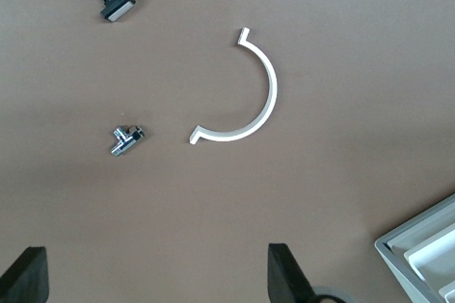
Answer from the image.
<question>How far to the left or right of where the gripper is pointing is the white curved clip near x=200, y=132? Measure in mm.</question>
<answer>37 right</answer>
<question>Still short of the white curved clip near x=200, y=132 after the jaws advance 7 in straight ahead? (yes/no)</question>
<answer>Yes.</answer>
